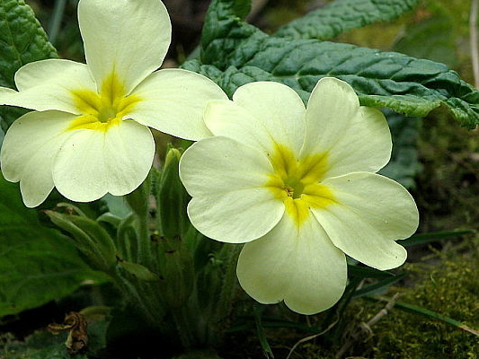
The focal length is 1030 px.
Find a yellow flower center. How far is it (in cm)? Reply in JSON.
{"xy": [299, 182], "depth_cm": 13.6}
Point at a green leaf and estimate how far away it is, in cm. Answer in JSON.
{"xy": [365, 6], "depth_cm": 17.7}
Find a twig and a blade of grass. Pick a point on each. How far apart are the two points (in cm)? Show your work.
Twig: pixel (368, 325), depth ≈ 15.8 cm
Blade of grass: pixel (432, 237), depth ≈ 15.9 cm
Difference across the image ≈ 1.7 cm
Depth difference = 15.9 - 15.8 = 0.1 cm
Total distance = sqrt(difference across the image^2 + depth difference^2) = sqrt(1.7^2 + 0.1^2) = 1.7 cm
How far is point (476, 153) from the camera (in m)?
0.20
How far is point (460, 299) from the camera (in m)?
0.16
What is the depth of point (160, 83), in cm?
13.9
